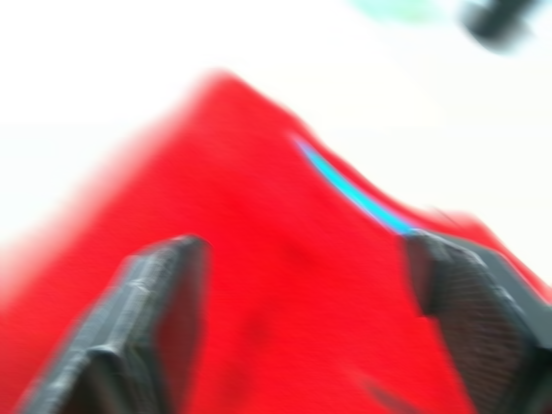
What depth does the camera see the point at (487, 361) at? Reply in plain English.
I'd estimate 6.5 cm.
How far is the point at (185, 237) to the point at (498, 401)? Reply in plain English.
~7.4 cm
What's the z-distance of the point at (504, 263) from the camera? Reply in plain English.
Somewhere near 7.0 cm.
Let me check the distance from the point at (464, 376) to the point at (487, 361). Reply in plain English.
roughly 1.1 cm
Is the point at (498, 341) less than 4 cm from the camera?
No.
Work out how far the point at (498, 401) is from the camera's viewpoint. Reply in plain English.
Maybe 6.3 cm.
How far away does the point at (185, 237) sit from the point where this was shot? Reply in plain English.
I'd say 8.6 cm.
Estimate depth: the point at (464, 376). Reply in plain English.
The depth is 7.3 cm.
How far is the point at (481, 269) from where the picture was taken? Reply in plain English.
6.8 cm, roughly.
